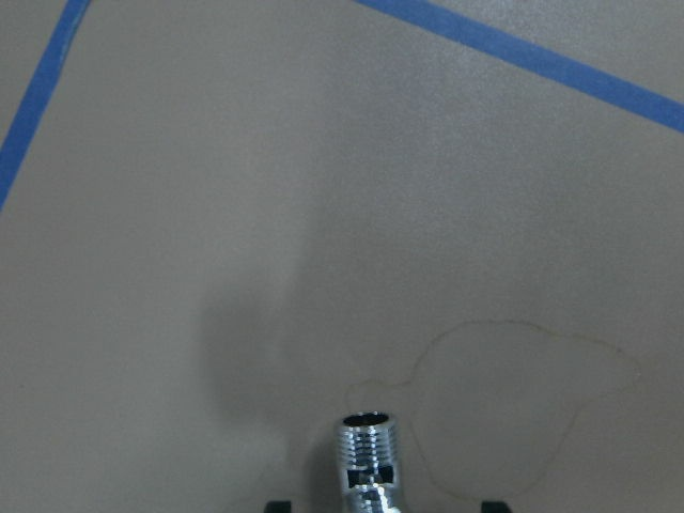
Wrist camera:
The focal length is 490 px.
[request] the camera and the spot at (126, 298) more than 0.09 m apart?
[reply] Yes.
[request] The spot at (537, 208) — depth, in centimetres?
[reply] 18.3 cm.
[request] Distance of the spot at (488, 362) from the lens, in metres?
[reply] 0.183 m.
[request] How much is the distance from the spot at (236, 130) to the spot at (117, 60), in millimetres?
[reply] 54 mm.
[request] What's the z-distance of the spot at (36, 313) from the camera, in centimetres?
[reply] 18.8 cm.
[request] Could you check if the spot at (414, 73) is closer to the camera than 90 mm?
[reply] No.
